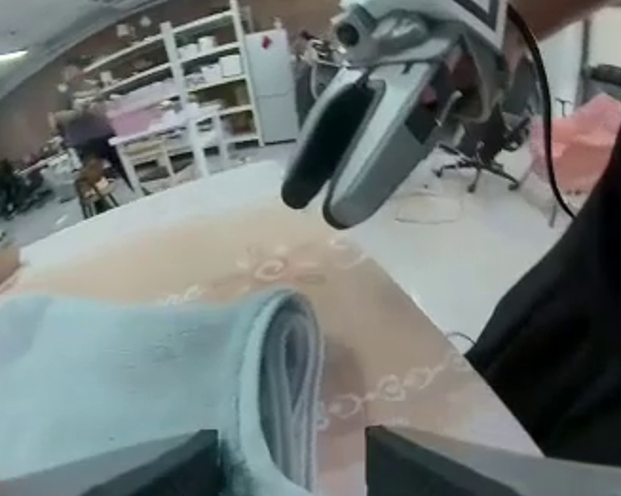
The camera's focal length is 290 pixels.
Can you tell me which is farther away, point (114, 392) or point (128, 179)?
point (128, 179)
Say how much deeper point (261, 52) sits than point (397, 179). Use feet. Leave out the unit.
10.2
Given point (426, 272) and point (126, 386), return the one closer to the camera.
point (126, 386)
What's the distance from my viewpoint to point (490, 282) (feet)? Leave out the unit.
4.1
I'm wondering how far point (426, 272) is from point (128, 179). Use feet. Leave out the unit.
7.8
